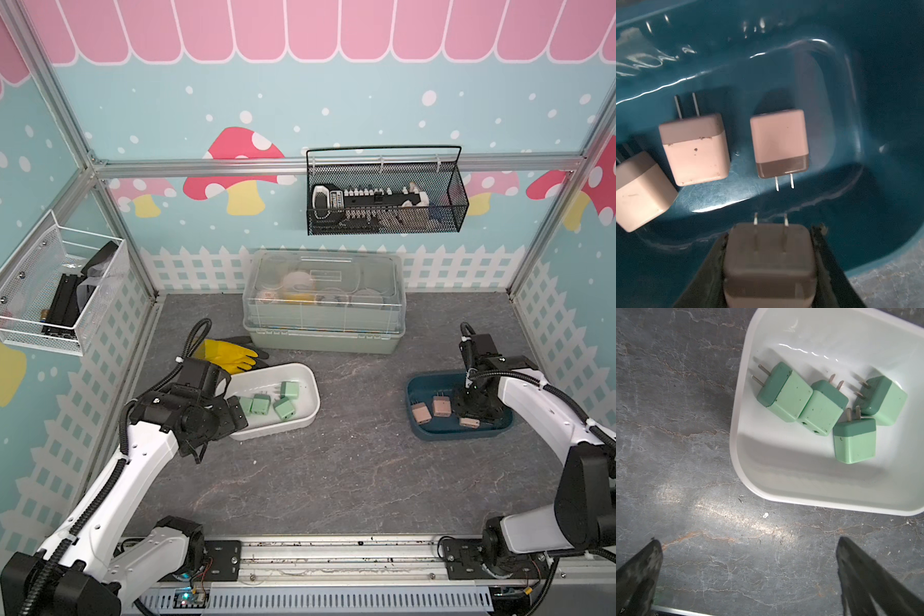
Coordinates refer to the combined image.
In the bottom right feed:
Prompt: Give the lateral move that would center the gripper on the white storage box located at (899, 473). (Unit: meters)
Response: 0.203 to the right

Prompt: What is the distance between the camera and the white storage box located at (899, 473)? (Unit: meters) Just the number.
Response: 0.229

